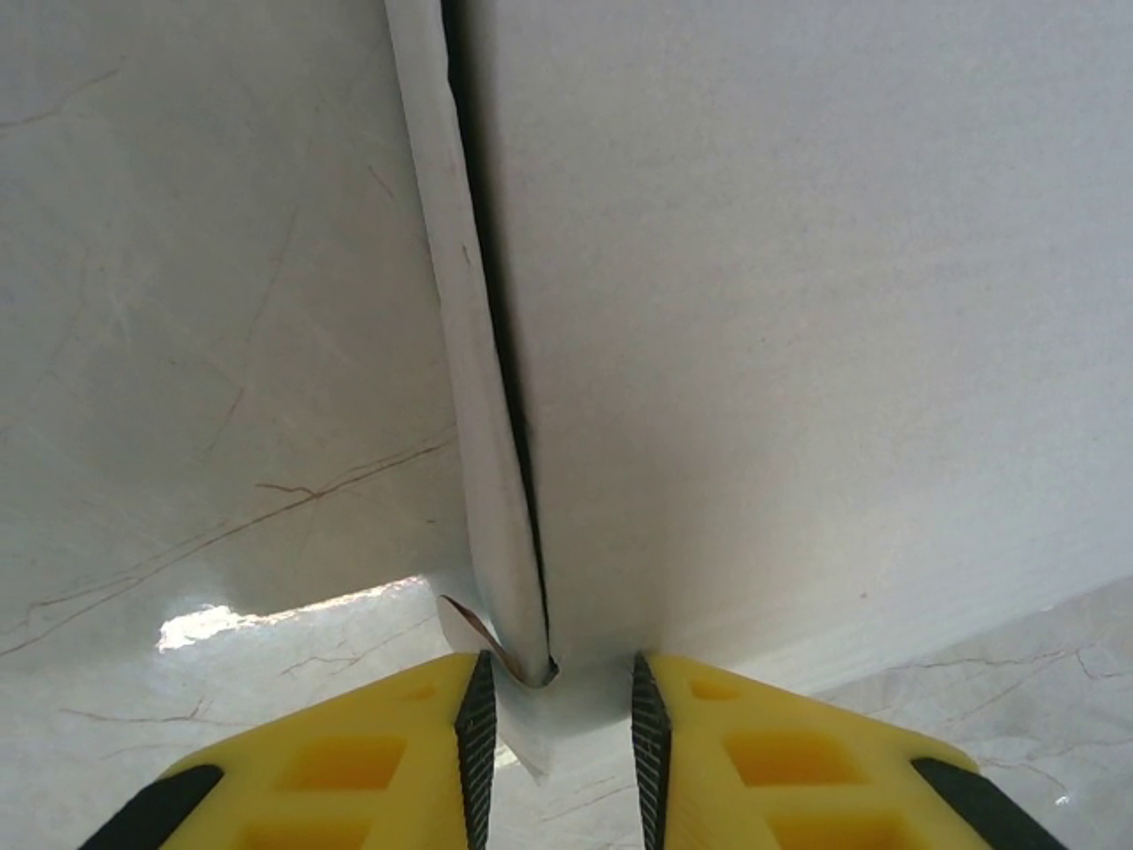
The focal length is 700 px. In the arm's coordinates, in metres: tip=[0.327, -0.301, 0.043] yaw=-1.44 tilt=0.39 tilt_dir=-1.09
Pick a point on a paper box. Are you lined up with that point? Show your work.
Paper box: pixel (797, 319)
Spot straight below the gripper: (521, 621)
Offset right in the picture ≈ 0.048 m
Offset up in the picture ≈ 0.043 m
Picture right, in the arm's axes = (cos(yaw), sin(yaw)) = (cos(-1.44), sin(-1.44)) = (0.130, -0.991)
Picture up, in the arm's axes = (-sin(yaw), cos(yaw)) = (0.991, 0.130)
Move = offset right * picture right + offset up * picture up = 0.048 * (0.130, -0.991) + 0.043 * (0.991, 0.130) = (0.049, -0.042) m
New position = tip + move = (0.327, -0.301) + (0.049, -0.042) = (0.376, -0.343) m
Length of the move = sqrt(0.049^2 + (-0.042)^2) = 0.065 m
Lined up (within 0.02 m)? 0.065 >= 0.02, so no
